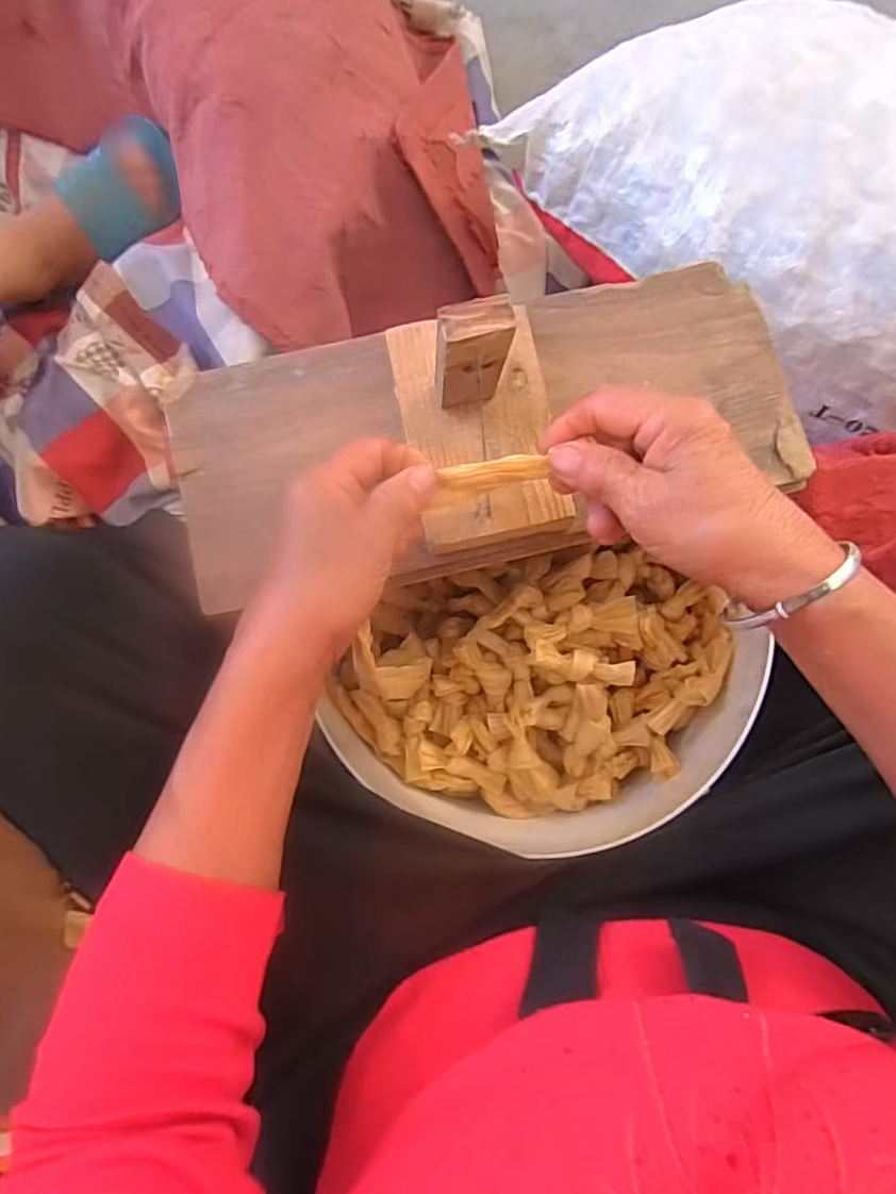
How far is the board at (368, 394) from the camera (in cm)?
40.9
